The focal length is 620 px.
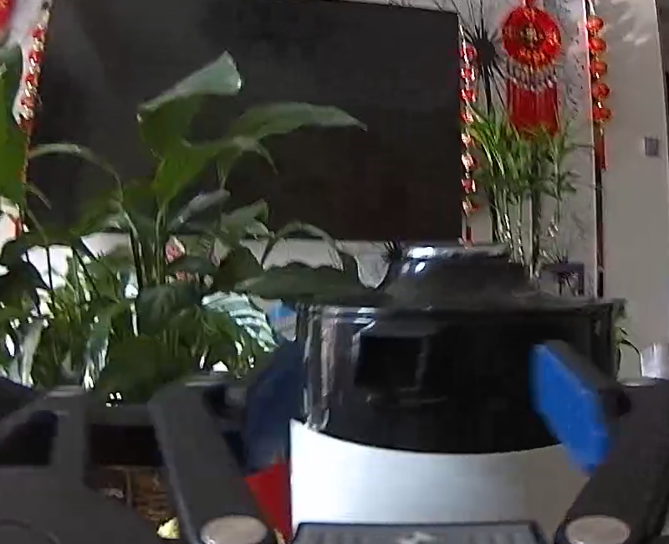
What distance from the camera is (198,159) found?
0.561 meters

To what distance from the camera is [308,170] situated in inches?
93.82

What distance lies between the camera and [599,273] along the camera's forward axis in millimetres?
2615

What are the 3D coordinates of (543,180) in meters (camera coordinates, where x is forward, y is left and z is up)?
(2.501, -0.870, 0.378)

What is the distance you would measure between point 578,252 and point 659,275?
1.578 ft

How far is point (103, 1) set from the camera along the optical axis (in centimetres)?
233.4

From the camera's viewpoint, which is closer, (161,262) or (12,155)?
(12,155)

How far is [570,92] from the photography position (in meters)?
2.593

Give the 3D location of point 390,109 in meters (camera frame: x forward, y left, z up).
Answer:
(2.411, -0.216, 0.639)

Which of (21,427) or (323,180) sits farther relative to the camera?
(323,180)

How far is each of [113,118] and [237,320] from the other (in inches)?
79.64

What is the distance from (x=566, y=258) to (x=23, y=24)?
258.7cm

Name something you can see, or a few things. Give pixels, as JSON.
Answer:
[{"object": "container", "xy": [408, 483]}]

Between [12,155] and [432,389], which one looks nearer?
[432,389]

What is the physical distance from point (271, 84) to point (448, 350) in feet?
7.823

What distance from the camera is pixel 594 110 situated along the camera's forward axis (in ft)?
8.556

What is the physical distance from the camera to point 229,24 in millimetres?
2388

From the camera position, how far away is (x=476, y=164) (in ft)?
7.988
